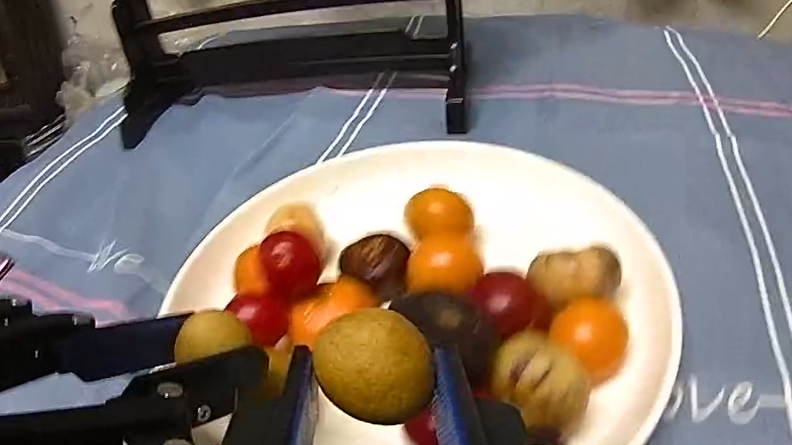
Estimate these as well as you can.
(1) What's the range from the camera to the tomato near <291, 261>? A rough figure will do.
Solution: 22cm.
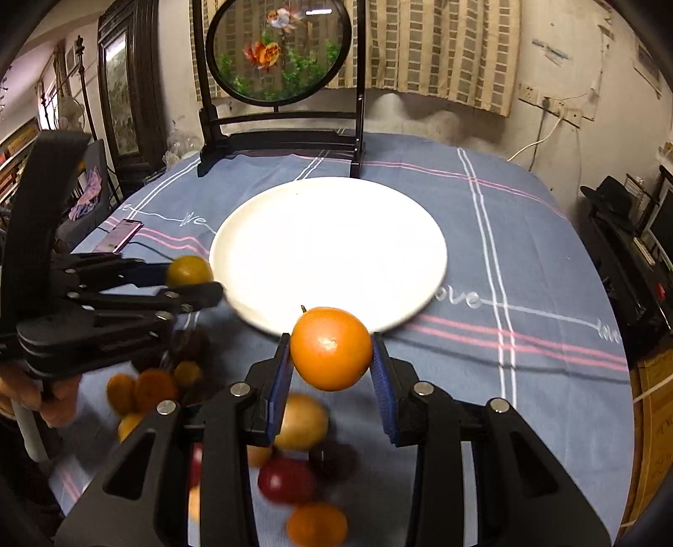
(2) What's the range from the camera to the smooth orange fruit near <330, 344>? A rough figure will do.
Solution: 10cm.
